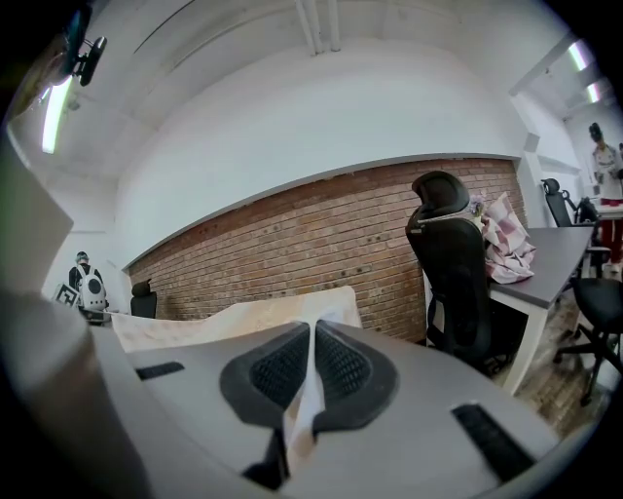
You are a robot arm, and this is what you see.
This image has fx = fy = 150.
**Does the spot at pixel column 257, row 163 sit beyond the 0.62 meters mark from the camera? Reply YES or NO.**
YES

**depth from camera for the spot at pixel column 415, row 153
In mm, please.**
Approximately 749 millimeters.

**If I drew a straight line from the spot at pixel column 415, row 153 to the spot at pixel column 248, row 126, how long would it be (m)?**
The distance is about 1.219 meters.

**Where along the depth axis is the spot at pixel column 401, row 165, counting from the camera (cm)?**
The camera is 88.4 centimeters from the spot at pixel column 401, row 165.

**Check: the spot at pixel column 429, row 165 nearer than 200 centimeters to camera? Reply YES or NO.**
YES

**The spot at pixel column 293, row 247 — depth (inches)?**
About 40.4 inches from the camera.

